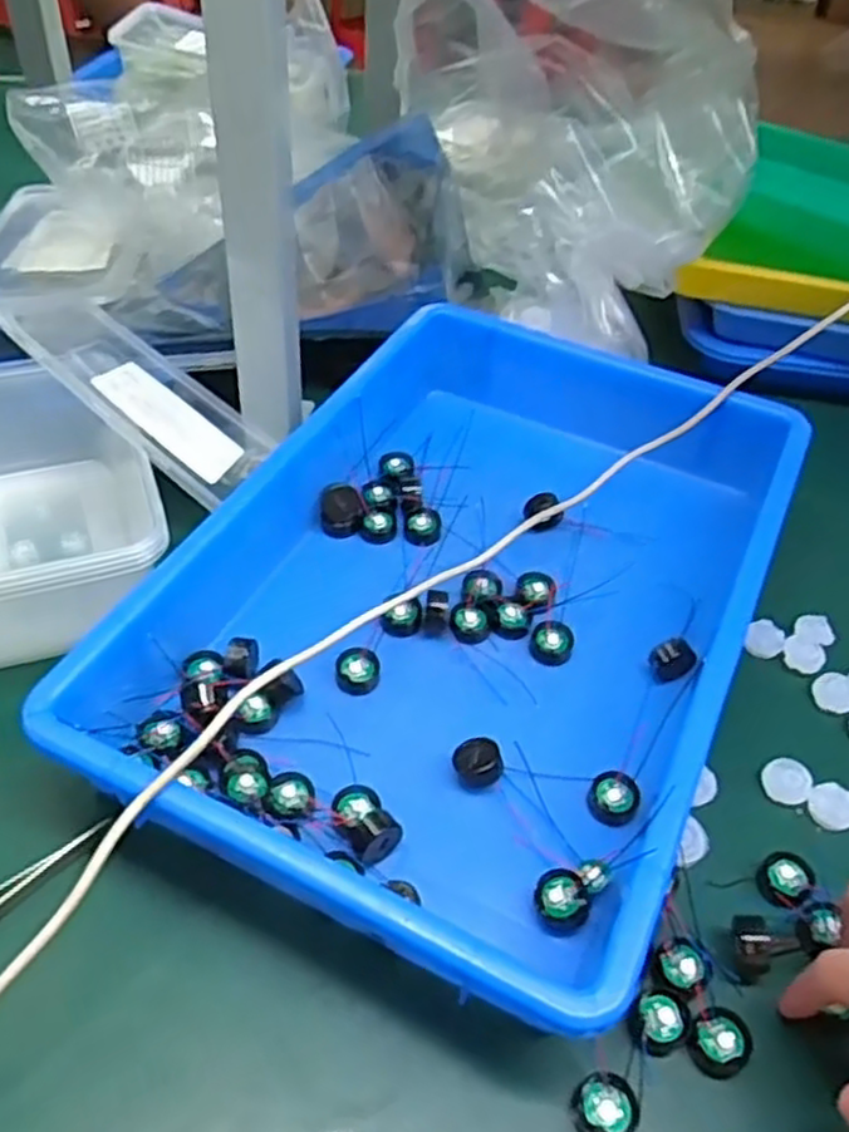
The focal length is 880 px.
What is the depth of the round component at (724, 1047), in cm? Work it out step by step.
Opposite edges: (719, 1006), (719, 1080)
Actual span: about 2.7 cm
Apparent span = 1080 - 1006 = 74 px
Depth = focal length * actual span / apparent span = 880 * 2.7 / 74 = 32.1 cm
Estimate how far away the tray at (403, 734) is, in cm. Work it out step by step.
Opposite edges: (29, 694), (665, 891)
Actual span: about 33.0 cm
Apparent span = sqrt((665 - 29)^2 + (891 - 694)^2) = 666 px
Depth = focal length * actual span / apparent span = 880 * 33.0 / 666 = 43.6 cm
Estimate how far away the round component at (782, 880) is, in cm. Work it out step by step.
Opposite edges: (755, 880), (815, 880)
Actual span: about 2.5 cm
Apparent span = 815 - 755 = 60 px
Depth = focal length * actual span / apparent span = 880 * 2.5 / 60 = 36.7 cm
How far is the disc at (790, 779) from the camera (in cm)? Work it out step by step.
Opposite edges: (760, 780), (813, 780)
Actual span: about 2.4 cm
Apparent span = 813 - 760 = 53 px
Depth = focal length * actual span / apparent span = 880 * 2.4 / 53 = 39.8 cm
